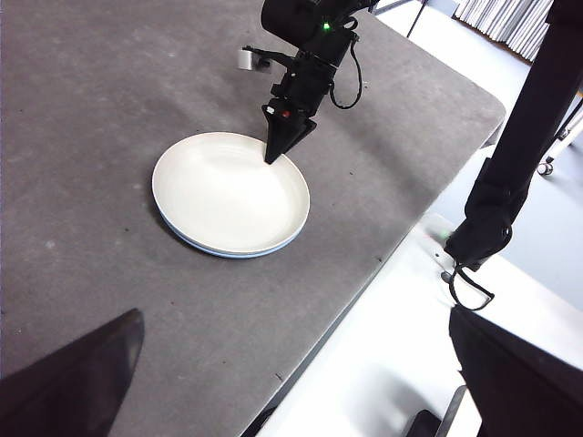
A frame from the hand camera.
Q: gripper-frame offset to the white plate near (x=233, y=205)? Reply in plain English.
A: In the end effector's own frame, reaching the white plate near (x=233, y=205) takes a move of 3.4 in to the left, 4.1 in down and 16.4 in forward.
